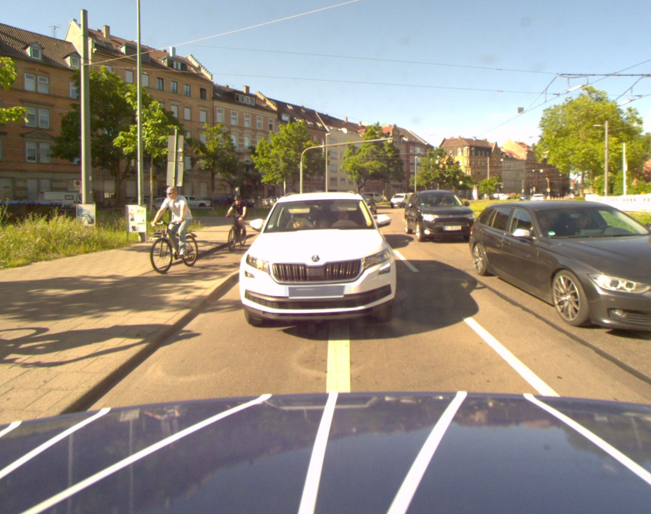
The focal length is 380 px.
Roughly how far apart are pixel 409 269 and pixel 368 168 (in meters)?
47.9

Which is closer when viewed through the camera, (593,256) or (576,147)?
(593,256)

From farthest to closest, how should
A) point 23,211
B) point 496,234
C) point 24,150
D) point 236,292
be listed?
point 24,150
point 23,211
point 496,234
point 236,292

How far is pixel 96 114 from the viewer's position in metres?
32.8

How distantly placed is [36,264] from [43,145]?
40.2 m

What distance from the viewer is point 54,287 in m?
7.10

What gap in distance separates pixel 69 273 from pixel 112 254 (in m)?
2.58

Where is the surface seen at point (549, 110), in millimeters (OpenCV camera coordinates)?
(37075, -23998, 58577)

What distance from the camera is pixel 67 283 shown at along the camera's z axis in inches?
295

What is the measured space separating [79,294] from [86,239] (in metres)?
5.05

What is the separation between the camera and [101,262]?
9559 mm

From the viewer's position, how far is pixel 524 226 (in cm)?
600

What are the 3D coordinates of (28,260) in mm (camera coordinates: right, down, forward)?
(-6688, 29, 8884)

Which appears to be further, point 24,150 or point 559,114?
point 559,114

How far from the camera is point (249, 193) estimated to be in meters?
73.2

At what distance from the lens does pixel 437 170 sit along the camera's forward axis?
7225 centimetres

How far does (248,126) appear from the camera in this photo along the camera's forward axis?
195 feet

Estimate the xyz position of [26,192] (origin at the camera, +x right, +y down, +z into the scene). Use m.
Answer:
(-30.44, -6.70, 39.06)

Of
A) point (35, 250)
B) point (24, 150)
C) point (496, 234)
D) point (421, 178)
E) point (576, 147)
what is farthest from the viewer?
point (421, 178)

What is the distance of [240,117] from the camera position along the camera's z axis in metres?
58.0

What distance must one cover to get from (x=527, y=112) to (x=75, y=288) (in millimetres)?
19856

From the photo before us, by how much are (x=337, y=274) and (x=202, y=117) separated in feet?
184

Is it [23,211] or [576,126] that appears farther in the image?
[576,126]
